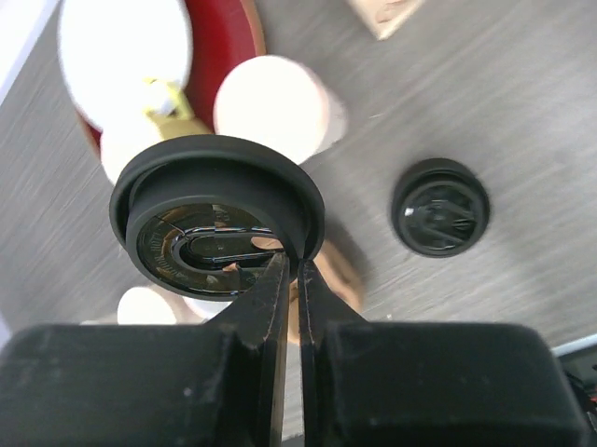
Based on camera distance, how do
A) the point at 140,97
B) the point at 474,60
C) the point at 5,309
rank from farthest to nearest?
the point at 5,309
the point at 140,97
the point at 474,60

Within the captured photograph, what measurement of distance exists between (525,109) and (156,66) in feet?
1.322

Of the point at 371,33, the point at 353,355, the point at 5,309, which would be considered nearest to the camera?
the point at 353,355

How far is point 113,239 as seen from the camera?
0.577 meters

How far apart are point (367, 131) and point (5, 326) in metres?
0.853

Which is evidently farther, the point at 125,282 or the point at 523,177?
the point at 125,282

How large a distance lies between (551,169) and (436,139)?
0.105m

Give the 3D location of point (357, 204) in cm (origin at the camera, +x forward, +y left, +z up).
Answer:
(40.7, -6.4, 2.1)

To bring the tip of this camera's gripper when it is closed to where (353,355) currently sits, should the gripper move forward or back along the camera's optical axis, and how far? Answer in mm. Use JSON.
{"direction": "back", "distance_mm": 111}

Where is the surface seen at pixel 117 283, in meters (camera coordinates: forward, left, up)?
(0.596, 0.300, -0.100)

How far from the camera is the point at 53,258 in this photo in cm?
65.1

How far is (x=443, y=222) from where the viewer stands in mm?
323

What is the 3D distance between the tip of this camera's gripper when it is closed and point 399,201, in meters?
0.212

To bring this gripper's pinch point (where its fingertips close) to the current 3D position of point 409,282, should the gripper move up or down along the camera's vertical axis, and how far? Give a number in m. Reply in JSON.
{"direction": "down", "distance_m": 0.048}

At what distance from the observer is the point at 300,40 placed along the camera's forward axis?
0.394m

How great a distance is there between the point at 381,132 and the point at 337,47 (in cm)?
10.1

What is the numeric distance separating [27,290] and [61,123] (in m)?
0.353

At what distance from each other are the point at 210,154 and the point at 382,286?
331 millimetres

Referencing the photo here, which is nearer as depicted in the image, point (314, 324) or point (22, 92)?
point (314, 324)

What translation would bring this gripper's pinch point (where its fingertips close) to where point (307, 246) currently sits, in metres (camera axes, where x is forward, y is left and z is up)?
(0.008, -0.006, 0.008)

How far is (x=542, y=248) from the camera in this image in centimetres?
34.5

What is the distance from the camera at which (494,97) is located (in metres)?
0.335

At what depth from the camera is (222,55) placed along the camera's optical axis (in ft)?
1.409

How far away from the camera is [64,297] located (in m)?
0.661

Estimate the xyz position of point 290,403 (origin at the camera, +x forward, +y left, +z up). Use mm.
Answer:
(505, 13, -252)

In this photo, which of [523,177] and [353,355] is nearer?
[353,355]

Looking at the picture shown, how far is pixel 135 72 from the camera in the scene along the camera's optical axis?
1.505 feet
